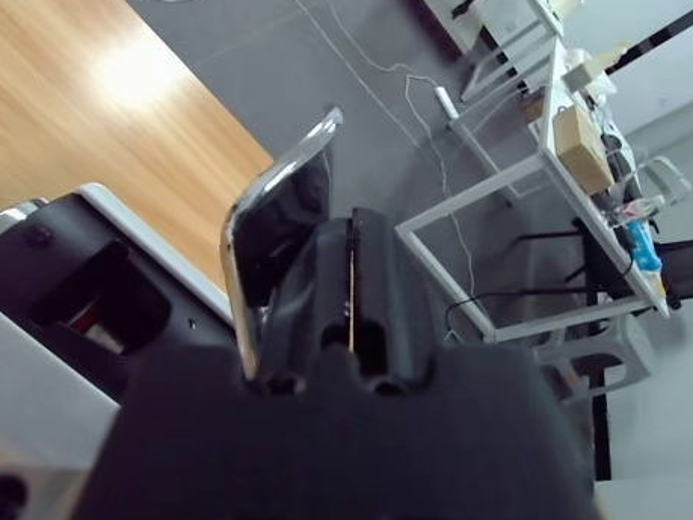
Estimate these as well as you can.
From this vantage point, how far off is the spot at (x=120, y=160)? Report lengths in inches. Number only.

16.3

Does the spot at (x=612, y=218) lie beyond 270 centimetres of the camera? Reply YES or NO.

NO

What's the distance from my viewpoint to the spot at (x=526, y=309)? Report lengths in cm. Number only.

263.6

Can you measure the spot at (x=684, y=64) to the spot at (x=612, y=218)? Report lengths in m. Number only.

3.183

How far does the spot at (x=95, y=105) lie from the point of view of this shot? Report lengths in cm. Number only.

41.7

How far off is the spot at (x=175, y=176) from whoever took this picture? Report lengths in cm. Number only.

45.0

